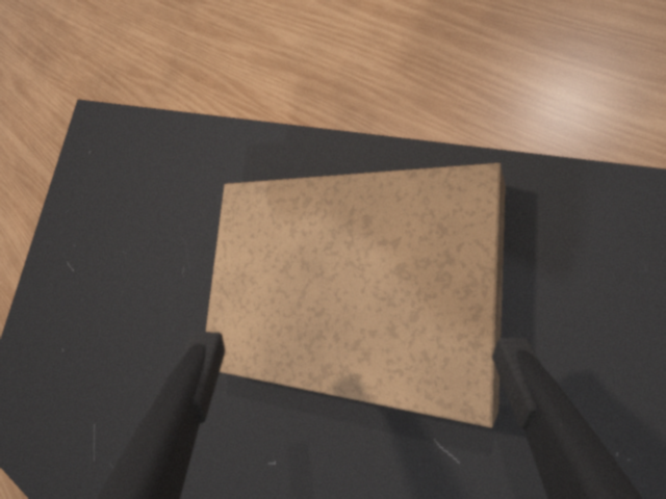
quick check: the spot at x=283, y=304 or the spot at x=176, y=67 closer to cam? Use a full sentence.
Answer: Comparing the spot at x=283, y=304 and the spot at x=176, y=67, the smaller distance from the camera belongs to the spot at x=283, y=304.
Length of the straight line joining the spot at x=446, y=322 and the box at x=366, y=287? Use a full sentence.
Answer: Measured in 3D, the distance from the spot at x=446, y=322 to the box at x=366, y=287 is 36 mm.
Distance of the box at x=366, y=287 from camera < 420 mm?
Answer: Yes
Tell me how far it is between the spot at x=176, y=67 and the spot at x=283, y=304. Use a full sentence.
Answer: Measured in 3D, the distance from the spot at x=176, y=67 to the spot at x=283, y=304 is 221 mm.
